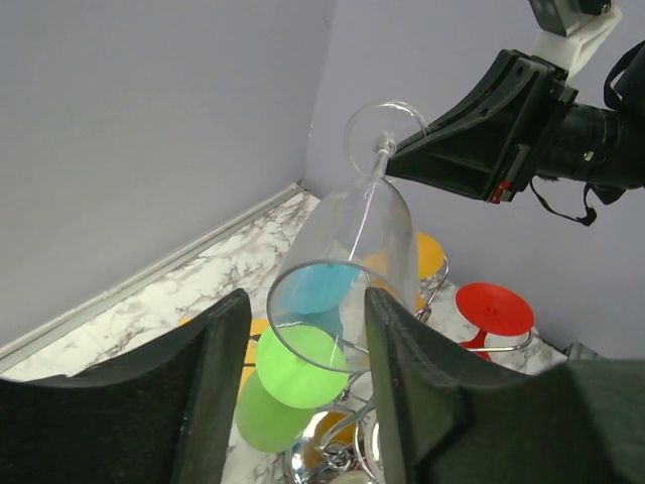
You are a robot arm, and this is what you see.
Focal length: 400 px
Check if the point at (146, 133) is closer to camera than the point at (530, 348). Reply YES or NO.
YES

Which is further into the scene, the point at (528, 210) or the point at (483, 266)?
point at (483, 266)

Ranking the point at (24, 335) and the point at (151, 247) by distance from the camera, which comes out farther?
point at (151, 247)

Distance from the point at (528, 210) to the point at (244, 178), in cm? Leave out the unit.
58.9

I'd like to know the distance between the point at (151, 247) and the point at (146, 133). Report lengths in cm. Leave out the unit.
23.5

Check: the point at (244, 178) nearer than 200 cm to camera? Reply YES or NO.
YES

